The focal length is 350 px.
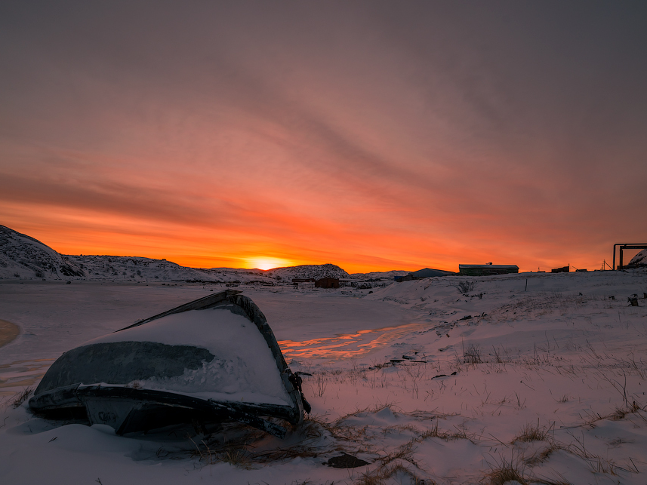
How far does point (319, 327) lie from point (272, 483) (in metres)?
14.3

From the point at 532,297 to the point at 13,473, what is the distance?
946 inches

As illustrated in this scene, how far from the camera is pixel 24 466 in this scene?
2783 millimetres

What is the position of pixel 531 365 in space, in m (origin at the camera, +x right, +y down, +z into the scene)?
(3.91, 2.34, 6.58)

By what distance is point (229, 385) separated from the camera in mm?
3688

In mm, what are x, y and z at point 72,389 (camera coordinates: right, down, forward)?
(-2831, 1666, 3861)

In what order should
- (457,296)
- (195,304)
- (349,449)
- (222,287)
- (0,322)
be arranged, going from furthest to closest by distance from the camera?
(222,287)
(457,296)
(0,322)
(195,304)
(349,449)

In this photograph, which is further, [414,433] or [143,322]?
[143,322]

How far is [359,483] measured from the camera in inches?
102

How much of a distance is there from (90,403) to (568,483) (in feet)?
14.7

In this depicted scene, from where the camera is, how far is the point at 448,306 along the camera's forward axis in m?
25.4

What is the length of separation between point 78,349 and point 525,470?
16.7 ft

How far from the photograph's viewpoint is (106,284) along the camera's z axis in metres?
45.3

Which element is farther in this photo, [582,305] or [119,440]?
[582,305]

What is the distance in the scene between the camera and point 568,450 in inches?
115

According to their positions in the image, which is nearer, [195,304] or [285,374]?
[285,374]

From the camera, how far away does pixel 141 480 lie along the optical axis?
270 centimetres

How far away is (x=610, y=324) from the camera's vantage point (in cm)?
1008

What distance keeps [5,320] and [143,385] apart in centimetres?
1637

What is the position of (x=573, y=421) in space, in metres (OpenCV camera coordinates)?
(2.61, 1.88, 3.66)

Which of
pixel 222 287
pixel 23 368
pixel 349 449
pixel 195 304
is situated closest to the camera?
pixel 349 449

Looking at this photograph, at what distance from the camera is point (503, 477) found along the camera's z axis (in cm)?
248

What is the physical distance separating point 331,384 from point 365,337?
825 cm
